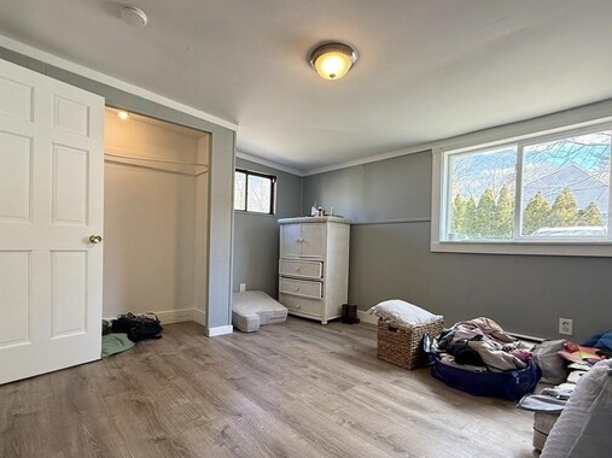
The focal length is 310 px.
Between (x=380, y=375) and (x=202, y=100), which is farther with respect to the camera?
(x=202, y=100)

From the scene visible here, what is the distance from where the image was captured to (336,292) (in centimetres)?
393

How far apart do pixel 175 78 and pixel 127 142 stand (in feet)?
4.01

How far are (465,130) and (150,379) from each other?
11.8ft

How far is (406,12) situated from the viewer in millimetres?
1763

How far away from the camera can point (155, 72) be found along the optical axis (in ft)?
7.56

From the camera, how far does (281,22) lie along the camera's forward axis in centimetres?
181

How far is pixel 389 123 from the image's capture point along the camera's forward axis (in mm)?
3185

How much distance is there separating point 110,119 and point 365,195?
3064mm

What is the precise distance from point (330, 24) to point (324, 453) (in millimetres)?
2202

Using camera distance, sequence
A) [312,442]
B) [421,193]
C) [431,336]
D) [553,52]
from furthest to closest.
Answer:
1. [421,193]
2. [431,336]
3. [553,52]
4. [312,442]

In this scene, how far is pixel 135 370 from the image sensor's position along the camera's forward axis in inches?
80.7

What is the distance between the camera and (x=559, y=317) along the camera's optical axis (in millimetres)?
2803

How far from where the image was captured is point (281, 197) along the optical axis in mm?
4702

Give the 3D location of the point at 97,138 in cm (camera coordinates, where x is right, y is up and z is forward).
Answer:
(-153, 66, 219)

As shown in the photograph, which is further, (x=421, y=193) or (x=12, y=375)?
(x=421, y=193)

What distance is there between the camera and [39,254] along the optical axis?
1857mm

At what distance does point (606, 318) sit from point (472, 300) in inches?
37.1

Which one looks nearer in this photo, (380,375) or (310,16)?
(310,16)

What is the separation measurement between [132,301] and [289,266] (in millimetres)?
1935

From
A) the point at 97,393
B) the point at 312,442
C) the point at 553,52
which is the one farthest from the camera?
the point at 553,52

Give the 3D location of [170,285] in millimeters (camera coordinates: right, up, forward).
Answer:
(-1606, -672, 3482)

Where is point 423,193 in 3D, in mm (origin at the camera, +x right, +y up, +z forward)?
(1307, 382, 3694)
